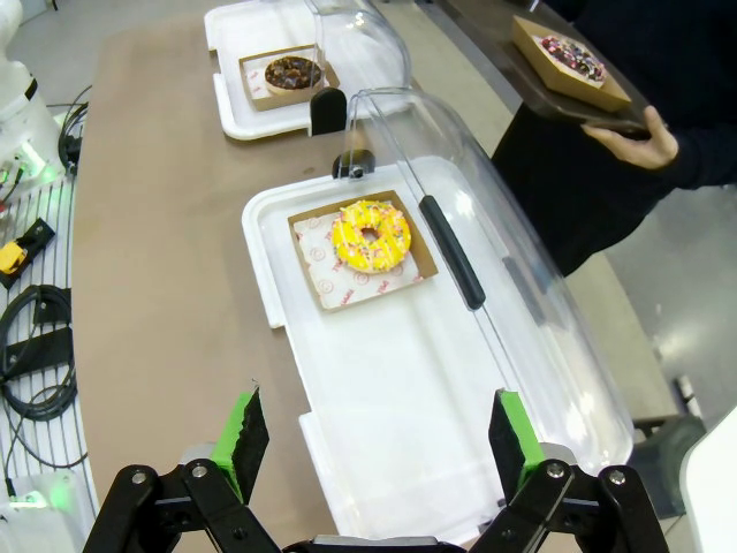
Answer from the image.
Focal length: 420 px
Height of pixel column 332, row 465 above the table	24 millimeters
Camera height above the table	445 millimeters
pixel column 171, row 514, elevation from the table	332 millimeters
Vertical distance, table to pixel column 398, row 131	174 millimeters
